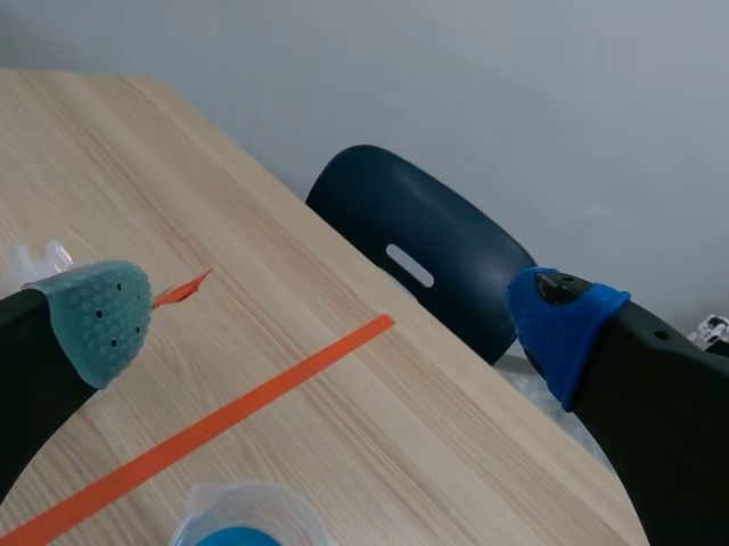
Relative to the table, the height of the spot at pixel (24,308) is 29.1 centimetres.
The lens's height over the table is 36.4 centimetres.
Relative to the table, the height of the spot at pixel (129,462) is 0.0 centimetres.
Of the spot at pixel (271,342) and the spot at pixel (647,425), the spot at pixel (647,425) is higher.
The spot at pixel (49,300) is 29.0 centimetres above the table.
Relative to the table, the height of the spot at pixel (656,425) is 32.0 centimetres.
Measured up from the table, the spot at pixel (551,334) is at 31.2 centimetres.
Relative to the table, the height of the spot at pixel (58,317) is 28.7 centimetres.
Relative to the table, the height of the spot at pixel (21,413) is 27.7 centimetres.
